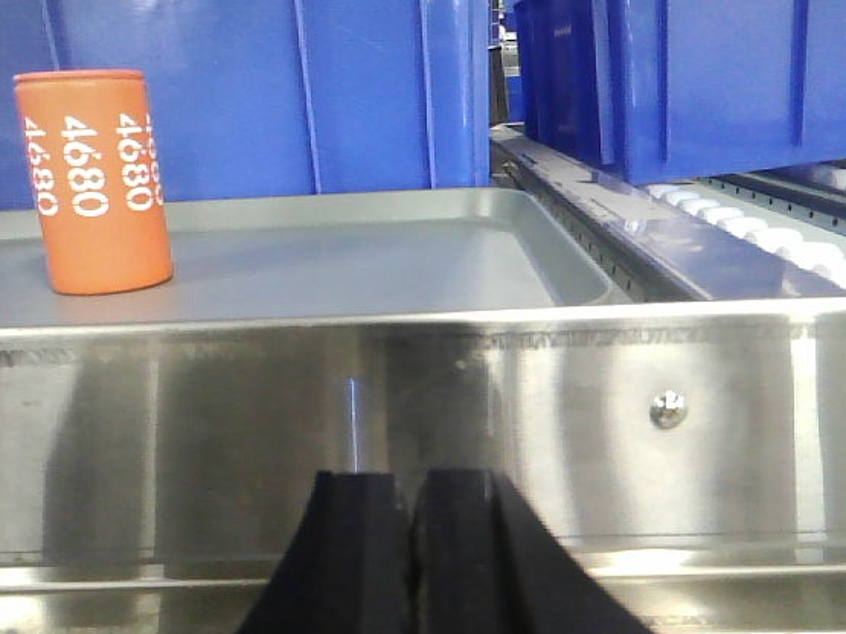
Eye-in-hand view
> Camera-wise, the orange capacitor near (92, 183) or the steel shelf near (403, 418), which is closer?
The steel shelf
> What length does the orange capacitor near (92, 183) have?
3.2 inches
